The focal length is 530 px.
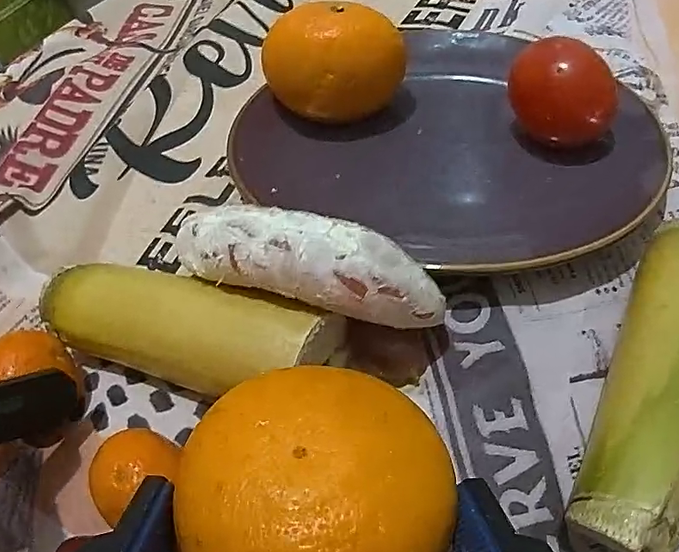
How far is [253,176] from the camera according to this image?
0.217 m

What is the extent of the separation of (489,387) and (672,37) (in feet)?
1.039

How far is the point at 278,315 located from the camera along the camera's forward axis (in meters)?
0.148

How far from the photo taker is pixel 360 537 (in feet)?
0.284

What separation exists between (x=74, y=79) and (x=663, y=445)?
0.389 meters

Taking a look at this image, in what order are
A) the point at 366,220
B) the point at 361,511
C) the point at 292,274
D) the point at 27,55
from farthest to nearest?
1. the point at 27,55
2. the point at 366,220
3. the point at 292,274
4. the point at 361,511

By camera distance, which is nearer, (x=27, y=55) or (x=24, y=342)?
(x=24, y=342)

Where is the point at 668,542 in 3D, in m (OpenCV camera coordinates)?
(0.076, 0.056, 0.093)

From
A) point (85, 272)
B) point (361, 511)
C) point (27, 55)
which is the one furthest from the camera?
point (27, 55)

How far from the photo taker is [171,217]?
23.4 cm

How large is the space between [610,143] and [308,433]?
19.5cm

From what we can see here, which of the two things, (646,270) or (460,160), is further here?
(460,160)

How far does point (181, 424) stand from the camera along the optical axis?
160 mm

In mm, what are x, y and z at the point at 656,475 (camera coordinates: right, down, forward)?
(74, 43, 101)

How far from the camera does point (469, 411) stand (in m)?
0.148

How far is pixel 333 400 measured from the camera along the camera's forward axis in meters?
0.105

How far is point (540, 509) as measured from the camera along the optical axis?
0.125 metres

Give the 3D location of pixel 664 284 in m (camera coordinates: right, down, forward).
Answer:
(0.098, -0.001, 0.140)

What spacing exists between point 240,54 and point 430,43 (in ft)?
0.409

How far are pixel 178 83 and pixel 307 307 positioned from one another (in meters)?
0.227

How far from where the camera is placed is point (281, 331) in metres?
0.145

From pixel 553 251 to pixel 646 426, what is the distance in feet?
0.221
